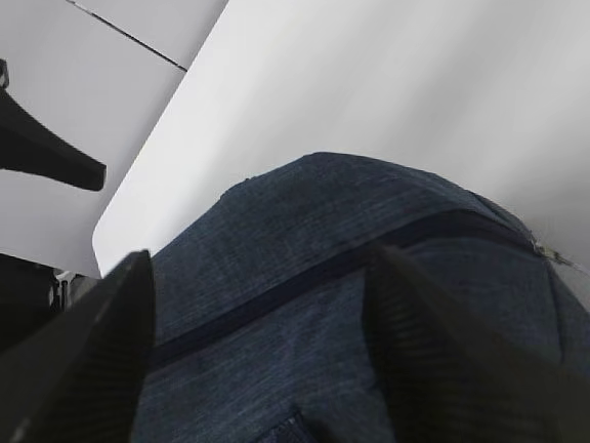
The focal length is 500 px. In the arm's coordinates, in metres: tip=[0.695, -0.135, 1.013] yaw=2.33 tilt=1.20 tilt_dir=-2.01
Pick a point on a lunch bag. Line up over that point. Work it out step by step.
Lunch bag: pixel (345, 218)
Where the gripper would land: (560, 417)
Gap right in the image ≈ -0.010 m
Gap up in the image ≈ 0.049 m
Image right, in the arm's axes = (cos(yaw), sin(yaw)) = (cos(2.33), sin(2.33)) = (-0.688, 0.725)
Image up, in the arm's axes = (-sin(yaw), cos(yaw)) = (-0.725, -0.688)
Move = gap right * image right + gap up * image up = -0.010 * (-0.688, 0.725) + 0.049 * (-0.725, -0.688) = (-0.029, -0.041) m
Target = tip + move = (0.695, -0.135) + (-0.029, -0.041) = (0.666, -0.176) m
Distance to move = sqrt((-0.029)^2 + (-0.041)^2) = 0.050 m
Lined up already (within 0.02 m)? 0.050 >= 0.02, so no
